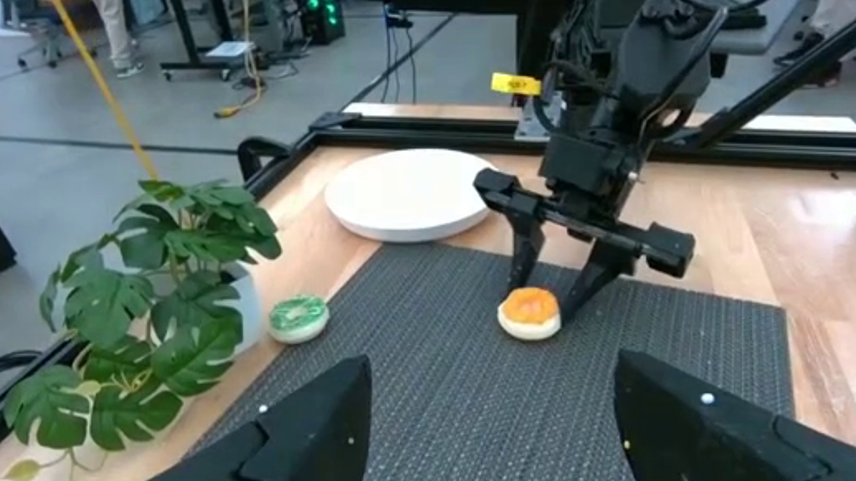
Prompt: Teleop check — nudging the hand 0.08 m forward, would it still be short of the potted plant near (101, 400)? (yes/no)
Response: Yes.

Prompt: how far left right up down to get on the potted plant
Use meters.
Response: Left 0.218 m, down 0.129 m.

